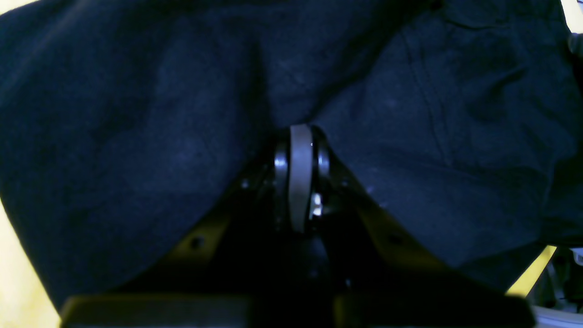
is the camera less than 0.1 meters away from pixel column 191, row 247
Yep
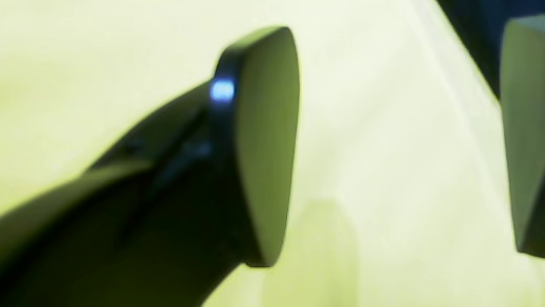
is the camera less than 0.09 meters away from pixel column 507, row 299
Nope
